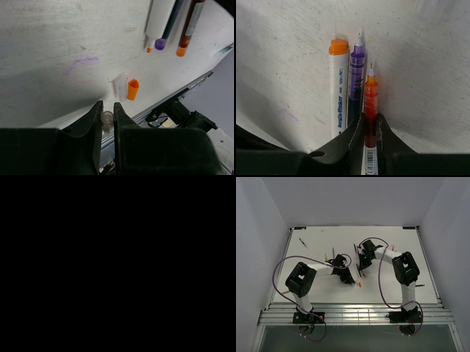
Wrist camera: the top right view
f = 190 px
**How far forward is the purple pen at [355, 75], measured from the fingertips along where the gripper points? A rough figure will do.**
1 cm

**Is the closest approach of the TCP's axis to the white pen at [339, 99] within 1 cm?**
No

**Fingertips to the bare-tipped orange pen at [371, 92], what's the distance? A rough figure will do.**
3 cm

